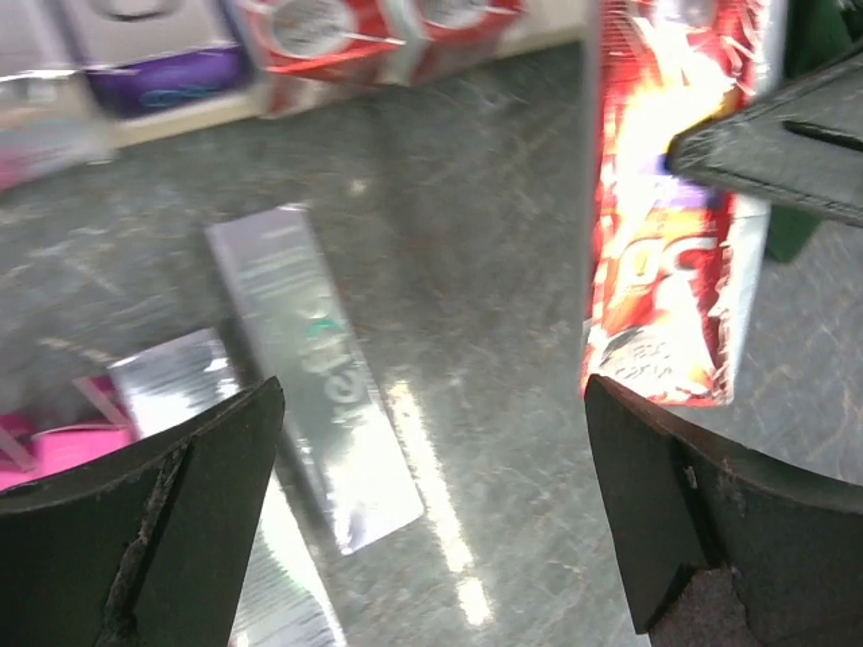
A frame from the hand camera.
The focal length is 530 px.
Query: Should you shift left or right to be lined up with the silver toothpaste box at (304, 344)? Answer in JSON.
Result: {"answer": "left"}
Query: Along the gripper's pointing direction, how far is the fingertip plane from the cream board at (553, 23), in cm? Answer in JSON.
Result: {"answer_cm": 22.9}
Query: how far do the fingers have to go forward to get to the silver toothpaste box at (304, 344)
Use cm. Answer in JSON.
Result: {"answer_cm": 7.4}
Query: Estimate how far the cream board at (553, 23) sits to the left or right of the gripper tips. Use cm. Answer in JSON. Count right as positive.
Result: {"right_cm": 6.5}
